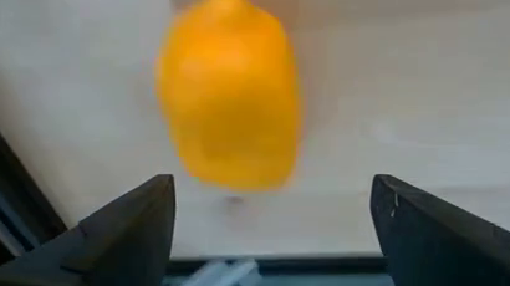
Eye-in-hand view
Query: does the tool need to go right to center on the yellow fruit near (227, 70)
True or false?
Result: False
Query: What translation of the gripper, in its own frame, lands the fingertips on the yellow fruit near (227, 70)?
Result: Left 0.6 inches, then up 1.1 inches, then forward 1.1 inches
